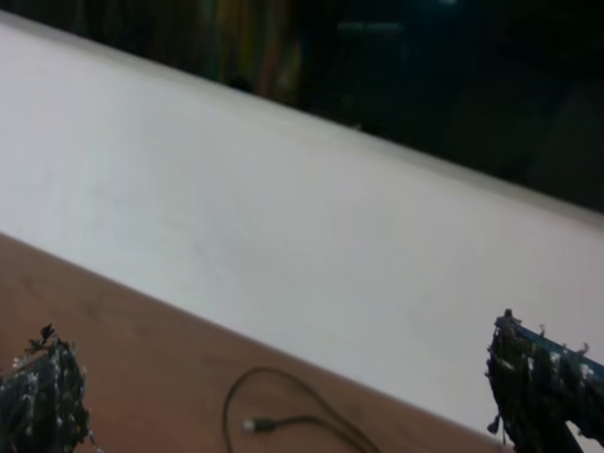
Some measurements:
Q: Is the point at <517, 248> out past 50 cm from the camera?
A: Yep
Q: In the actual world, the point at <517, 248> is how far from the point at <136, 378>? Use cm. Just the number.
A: 56.3
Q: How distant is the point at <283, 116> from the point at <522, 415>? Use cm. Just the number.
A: 58.9
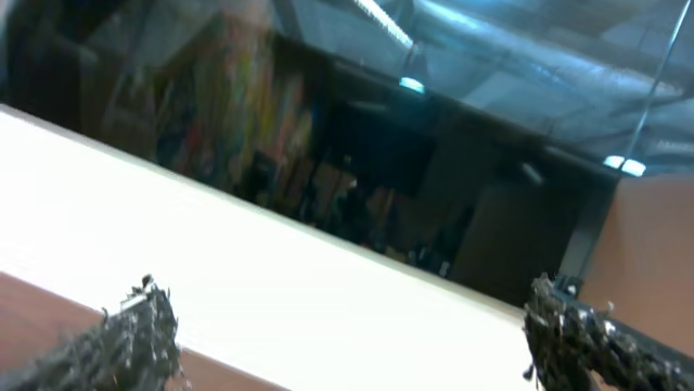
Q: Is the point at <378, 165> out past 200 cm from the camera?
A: Nope
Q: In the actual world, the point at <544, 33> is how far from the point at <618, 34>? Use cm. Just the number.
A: 20.3
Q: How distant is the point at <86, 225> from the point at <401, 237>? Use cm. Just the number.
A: 83.0
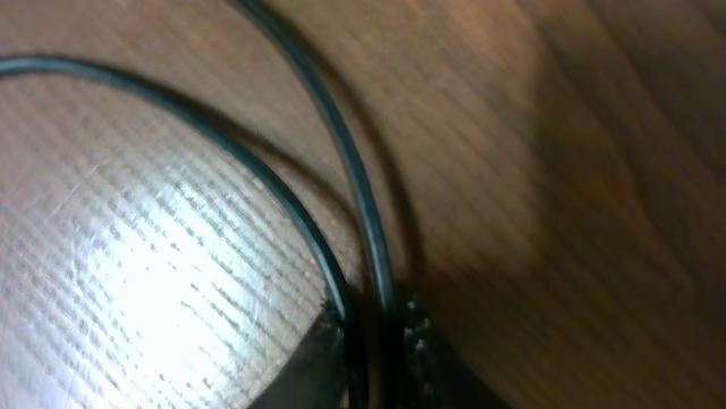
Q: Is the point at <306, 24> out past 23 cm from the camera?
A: Nope
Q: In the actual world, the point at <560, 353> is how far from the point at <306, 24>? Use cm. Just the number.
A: 11.0
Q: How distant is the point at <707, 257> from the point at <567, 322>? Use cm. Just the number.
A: 4.0
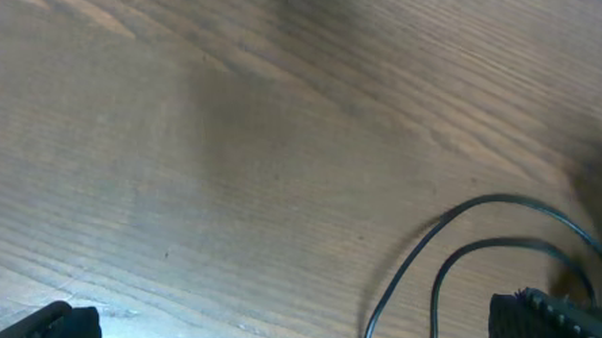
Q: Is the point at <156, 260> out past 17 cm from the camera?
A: Yep
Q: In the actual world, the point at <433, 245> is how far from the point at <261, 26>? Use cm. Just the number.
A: 21.9
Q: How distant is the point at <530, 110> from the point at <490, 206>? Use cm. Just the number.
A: 9.8
